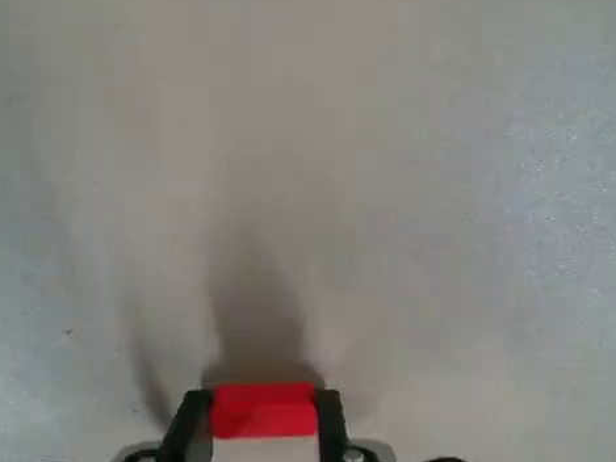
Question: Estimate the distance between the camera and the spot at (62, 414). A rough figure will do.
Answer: about 157 millimeters

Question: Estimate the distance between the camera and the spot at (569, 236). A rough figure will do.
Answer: about 153 millimeters

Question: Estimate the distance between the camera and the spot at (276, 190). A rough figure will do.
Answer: about 146 millimeters

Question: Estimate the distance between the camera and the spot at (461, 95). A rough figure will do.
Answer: about 142 millimeters

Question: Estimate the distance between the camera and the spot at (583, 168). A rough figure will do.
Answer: about 149 millimeters

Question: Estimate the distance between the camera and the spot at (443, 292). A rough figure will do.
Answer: about 155 millimeters

